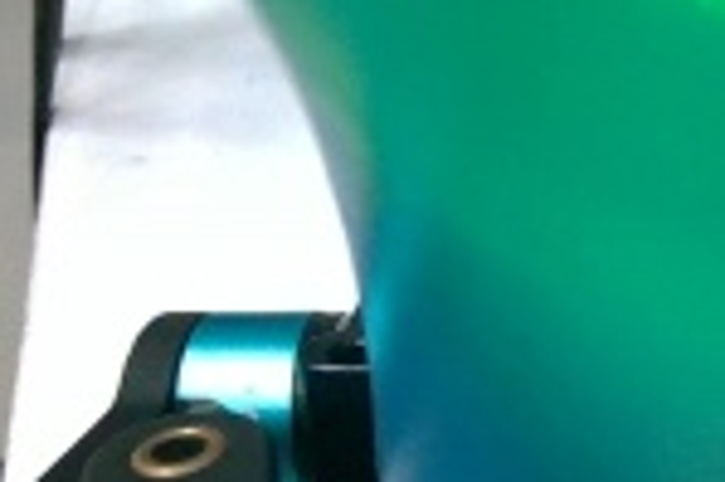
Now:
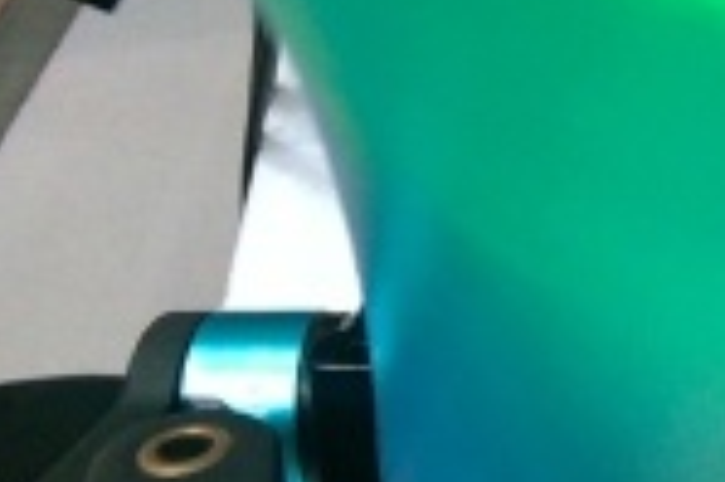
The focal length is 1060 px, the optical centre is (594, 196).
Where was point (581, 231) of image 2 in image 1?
moved
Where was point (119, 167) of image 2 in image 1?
out of view
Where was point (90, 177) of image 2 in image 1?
out of view
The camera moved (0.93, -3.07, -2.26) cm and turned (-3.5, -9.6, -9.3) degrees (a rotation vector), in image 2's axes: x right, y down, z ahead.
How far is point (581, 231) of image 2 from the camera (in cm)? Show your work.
Same point in image 1: it moved, so can't triangulate
Estimated depth ≈ 5.4 cm
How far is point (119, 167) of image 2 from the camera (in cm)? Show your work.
Same point in image 1: out of view, so can't triangulate
Estimated depth ≈ 146.8 cm
